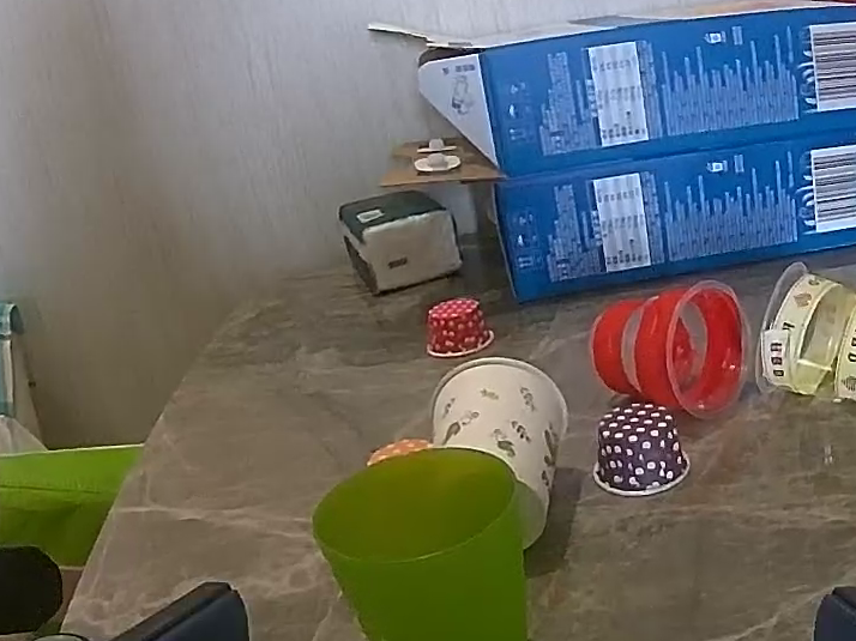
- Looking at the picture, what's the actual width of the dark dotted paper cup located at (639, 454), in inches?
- Maybe 1.7 in.
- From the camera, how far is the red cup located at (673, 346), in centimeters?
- It's roughly 47.9 cm from the lens.
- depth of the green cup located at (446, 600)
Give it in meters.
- The camera is 0.299 m from the green cup located at (446, 600).
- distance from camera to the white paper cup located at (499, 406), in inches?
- 16.8 in or so.
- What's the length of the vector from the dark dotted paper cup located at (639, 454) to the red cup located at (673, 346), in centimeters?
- Around 7.0 cm.
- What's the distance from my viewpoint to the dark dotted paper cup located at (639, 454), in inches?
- About 17.4 in.
